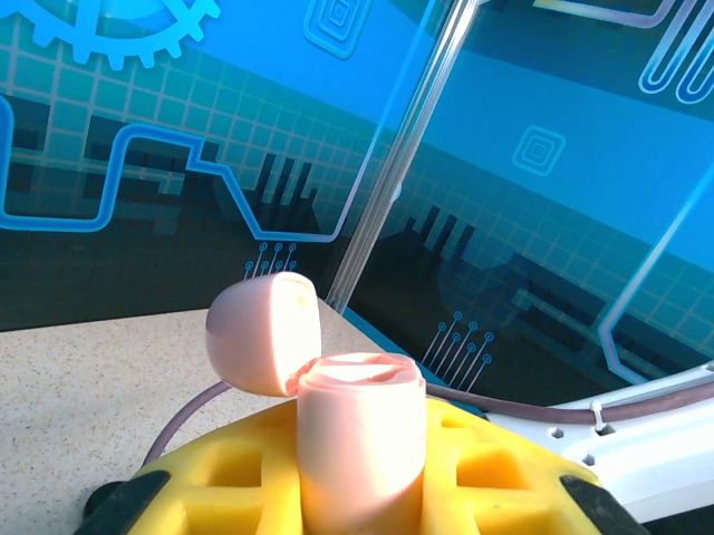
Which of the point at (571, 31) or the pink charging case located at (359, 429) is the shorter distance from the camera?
the pink charging case located at (359, 429)
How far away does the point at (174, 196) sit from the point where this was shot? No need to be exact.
It's roughly 63 centimetres from the lens.
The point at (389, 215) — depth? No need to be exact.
I'd say 96 centimetres.
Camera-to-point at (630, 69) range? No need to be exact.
Depth: 68 centimetres.
